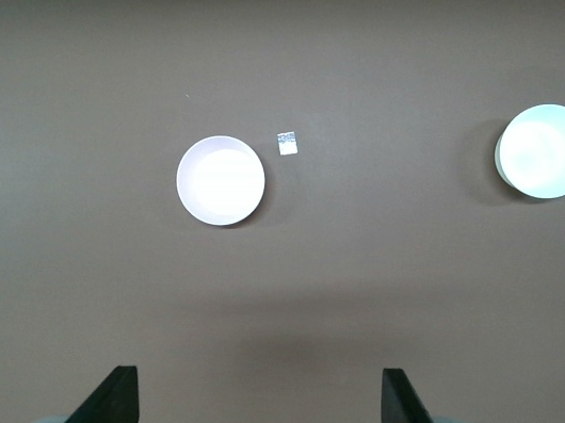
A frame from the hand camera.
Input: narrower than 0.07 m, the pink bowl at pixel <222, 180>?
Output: No
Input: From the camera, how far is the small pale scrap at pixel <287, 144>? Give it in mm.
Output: 587
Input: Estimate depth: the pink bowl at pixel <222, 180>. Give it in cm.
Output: 59.2
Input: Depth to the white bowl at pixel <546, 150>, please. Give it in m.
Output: 0.548
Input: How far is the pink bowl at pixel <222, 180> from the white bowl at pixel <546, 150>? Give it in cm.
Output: 44.3
